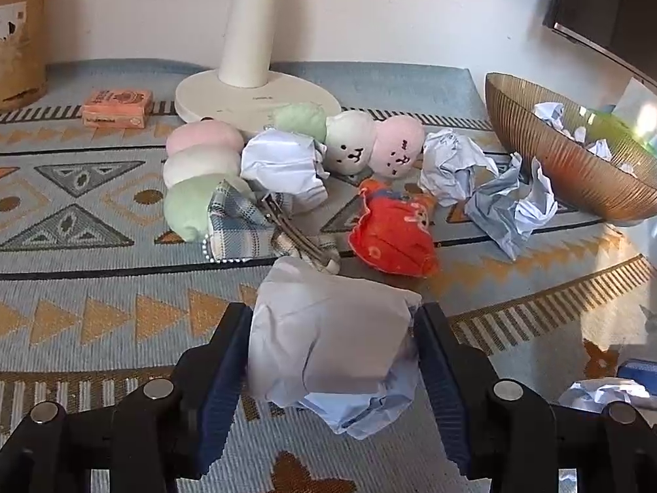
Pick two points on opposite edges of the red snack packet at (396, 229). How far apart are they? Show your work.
Physical size ~ 4.5 cm
Opposite edges: (358, 221), (432, 238)
Apparent size = sqrt((432 - 358)**2 + (238 - 221)**2) = 76 px
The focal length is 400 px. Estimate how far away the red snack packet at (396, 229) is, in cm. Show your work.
Depth = focal length * physical size / apparent size = 400 * 4.5 / 76 = 23.7 cm
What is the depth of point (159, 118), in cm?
32.5
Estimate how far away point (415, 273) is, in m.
0.218
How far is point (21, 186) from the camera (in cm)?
21.4
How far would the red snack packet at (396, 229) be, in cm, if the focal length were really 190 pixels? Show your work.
Depth = focal length * physical size / apparent size = 190 * 4.5 / 76 = 11.2 cm
